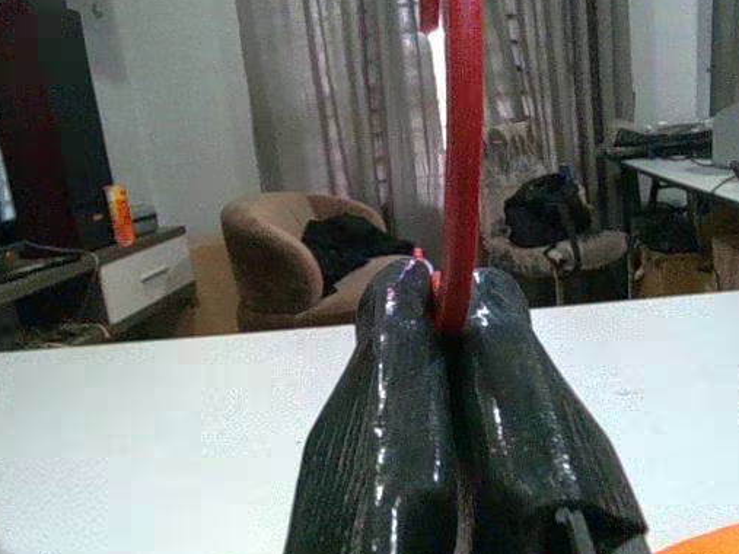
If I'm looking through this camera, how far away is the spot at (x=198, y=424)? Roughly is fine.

approx. 468 mm

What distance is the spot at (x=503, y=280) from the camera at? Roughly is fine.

approx. 91 mm

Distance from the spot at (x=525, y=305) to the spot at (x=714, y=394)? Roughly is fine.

approx. 390 mm

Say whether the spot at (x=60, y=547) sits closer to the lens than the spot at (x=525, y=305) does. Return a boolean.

false

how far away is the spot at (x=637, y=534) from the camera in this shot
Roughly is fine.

approx. 63 mm

